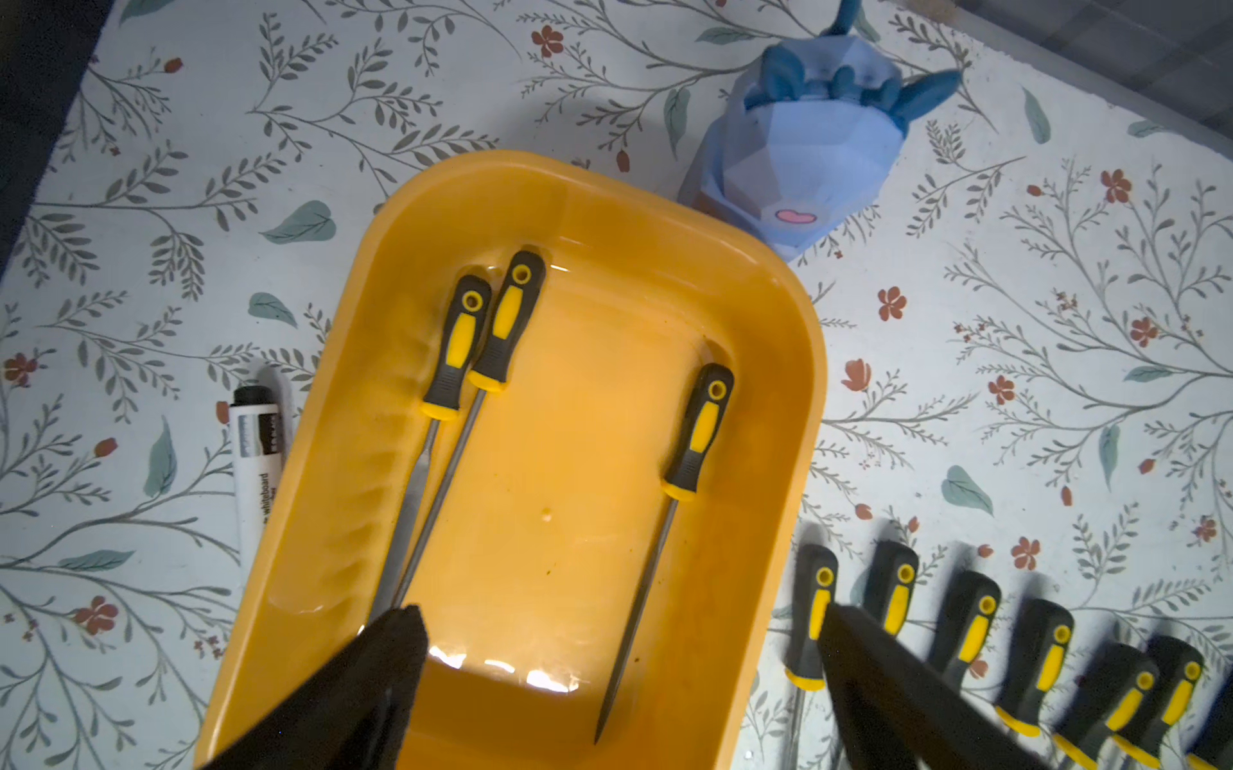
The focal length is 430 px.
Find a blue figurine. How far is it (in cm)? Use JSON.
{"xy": [798, 151], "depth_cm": 12.5}
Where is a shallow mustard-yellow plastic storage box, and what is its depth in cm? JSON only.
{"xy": [665, 295], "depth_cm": 20.7}
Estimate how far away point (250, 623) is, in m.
0.132
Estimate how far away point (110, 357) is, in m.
0.191
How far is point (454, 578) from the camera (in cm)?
20.0
